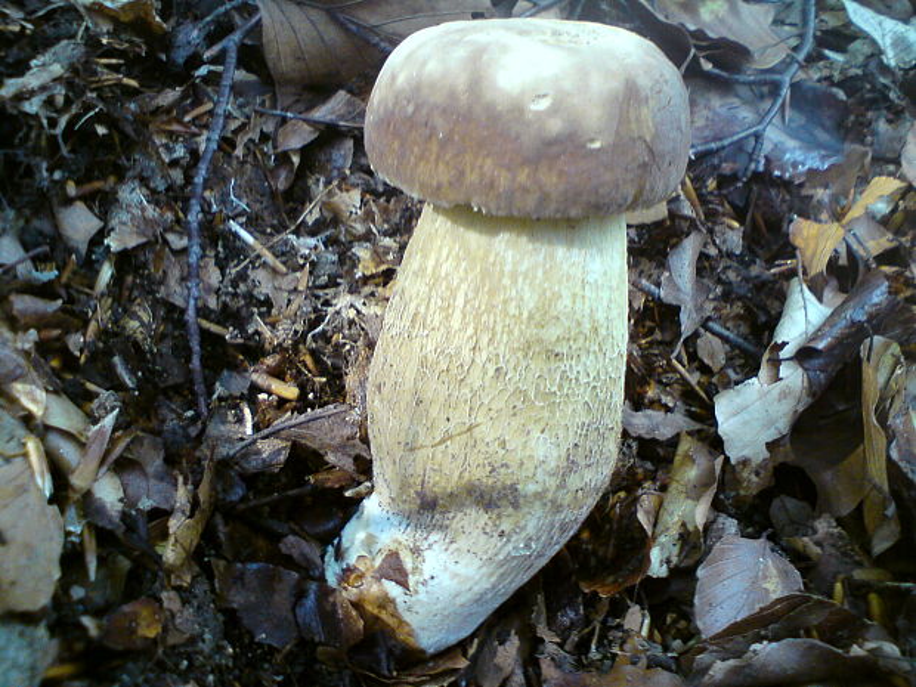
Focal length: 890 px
In reality, the small stick @ (197, 213) is 0.4 centimetres wide.
The physical length of the mushroom cap @ (531, 117) comes to roughly 7.2 centimetres.
Between the mushroom @ (500, 308) and the dry brown leaf @ (876, 439), the physically larger object is the mushroom.
Of the mushroom @ (500, 308) and the small stick @ (197, 213), the lower depth value goes to the mushroom.
The physical length of the small stick @ (197, 213) comes to roughly 12.7 centimetres.
Weighing the dry brown leaf @ (876, 439) against the mushroom cap @ (531, 117) for camera distance, the nearer is the mushroom cap.
